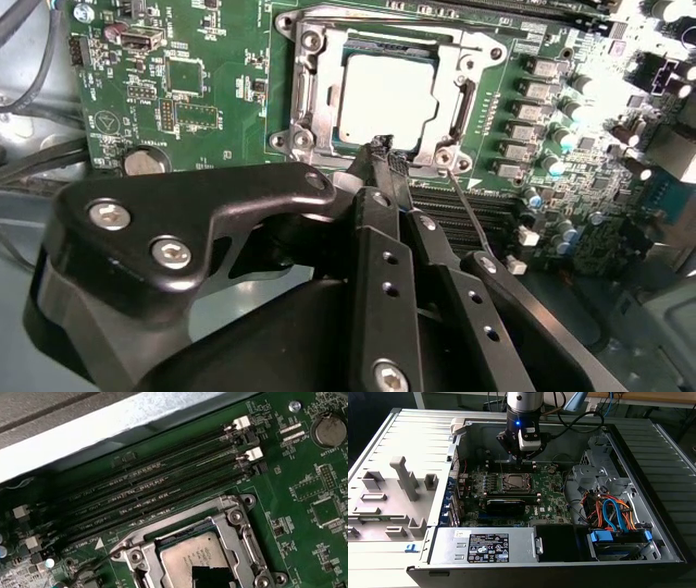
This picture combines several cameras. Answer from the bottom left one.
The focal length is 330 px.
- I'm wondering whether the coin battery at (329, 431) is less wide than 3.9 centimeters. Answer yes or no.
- Yes.
